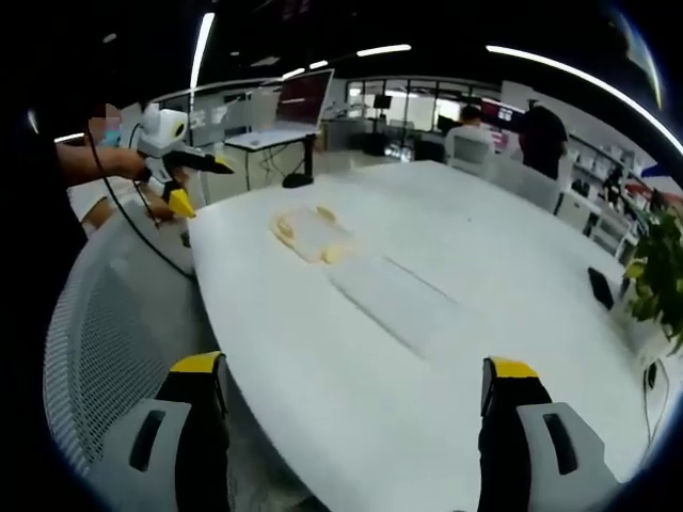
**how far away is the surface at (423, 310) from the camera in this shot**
about 0.287 meters

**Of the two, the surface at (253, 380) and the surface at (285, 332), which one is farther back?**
the surface at (285, 332)

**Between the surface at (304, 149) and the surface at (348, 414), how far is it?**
about 0.954 meters

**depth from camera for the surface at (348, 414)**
about 0.179 meters

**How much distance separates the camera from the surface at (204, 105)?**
about 3.784 meters

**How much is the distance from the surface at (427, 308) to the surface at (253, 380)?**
about 0.234 meters

